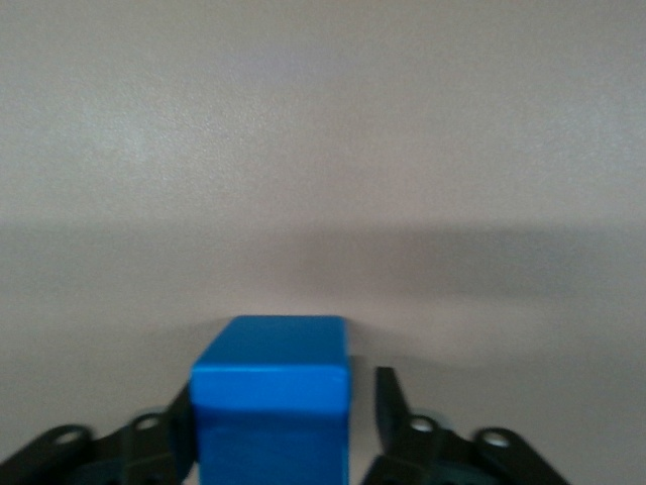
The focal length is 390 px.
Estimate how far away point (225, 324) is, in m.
0.17
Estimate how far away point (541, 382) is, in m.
0.17
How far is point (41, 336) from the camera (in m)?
0.17
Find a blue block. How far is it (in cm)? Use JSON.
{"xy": [270, 383], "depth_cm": 12.1}
